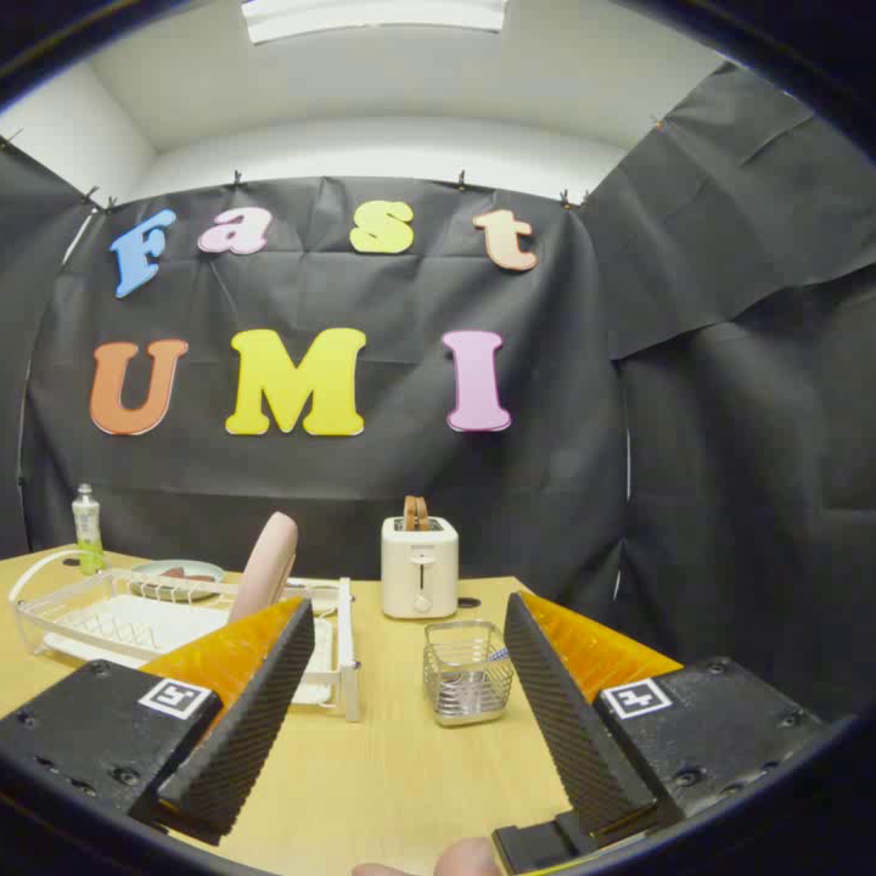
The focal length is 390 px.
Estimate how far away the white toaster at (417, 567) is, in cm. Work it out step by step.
True size ≈ 11.6 cm
Opposite edges: (381, 567), (458, 567)
Apparent size = 458 − 381 = 77 px
Depth = focal length × true size ÷ apparent size = 390 × 11.6 ÷ 77 = 58.8 cm
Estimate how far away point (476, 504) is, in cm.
94.1
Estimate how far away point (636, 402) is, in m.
0.92
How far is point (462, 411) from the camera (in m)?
0.96
